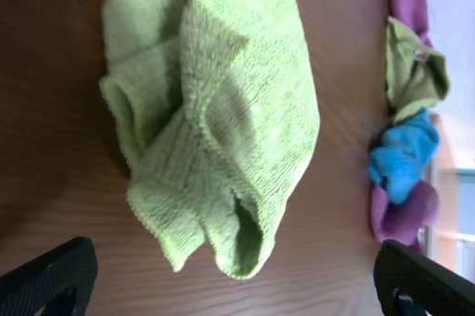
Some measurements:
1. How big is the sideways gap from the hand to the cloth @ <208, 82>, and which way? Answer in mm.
left 8 millimeters
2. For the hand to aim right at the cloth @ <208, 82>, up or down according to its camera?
up
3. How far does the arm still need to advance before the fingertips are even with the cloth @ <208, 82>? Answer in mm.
about 34 millimeters
